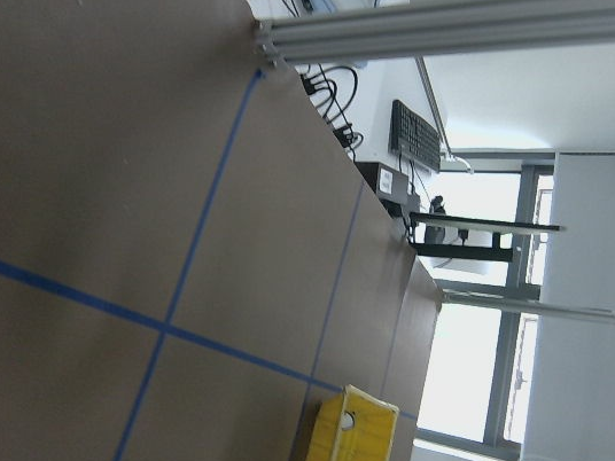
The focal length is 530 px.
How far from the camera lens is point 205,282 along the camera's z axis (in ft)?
2.064

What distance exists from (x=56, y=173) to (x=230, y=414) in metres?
0.393

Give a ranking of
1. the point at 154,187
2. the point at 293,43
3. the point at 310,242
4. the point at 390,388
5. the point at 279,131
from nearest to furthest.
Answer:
the point at 154,187, the point at 293,43, the point at 279,131, the point at 310,242, the point at 390,388

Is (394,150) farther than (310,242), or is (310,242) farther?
(394,150)

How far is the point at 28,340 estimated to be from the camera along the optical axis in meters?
0.435

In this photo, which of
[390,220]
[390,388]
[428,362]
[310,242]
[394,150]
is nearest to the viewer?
[310,242]

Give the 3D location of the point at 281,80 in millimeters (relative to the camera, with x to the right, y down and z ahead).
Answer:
(-35, -207, 740)

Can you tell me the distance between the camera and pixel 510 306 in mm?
1547

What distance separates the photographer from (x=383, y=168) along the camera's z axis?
1163 mm

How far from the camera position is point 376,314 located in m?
1.145

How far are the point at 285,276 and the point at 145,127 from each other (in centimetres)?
33.6

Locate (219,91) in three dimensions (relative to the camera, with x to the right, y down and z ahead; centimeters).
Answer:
(-10.1, -16.1, 62.3)

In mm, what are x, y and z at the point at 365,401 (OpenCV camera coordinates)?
(108, 319, 982)

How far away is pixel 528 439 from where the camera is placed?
8.221 feet

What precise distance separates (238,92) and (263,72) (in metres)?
0.065

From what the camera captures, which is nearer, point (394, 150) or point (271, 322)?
point (271, 322)

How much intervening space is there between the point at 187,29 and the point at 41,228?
0.264 metres

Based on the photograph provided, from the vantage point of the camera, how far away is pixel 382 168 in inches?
45.64

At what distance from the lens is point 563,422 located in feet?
8.108

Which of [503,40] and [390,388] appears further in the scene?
[390,388]

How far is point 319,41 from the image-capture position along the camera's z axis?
2.150ft

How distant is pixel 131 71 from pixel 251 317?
353 mm

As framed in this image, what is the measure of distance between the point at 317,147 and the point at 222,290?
304mm
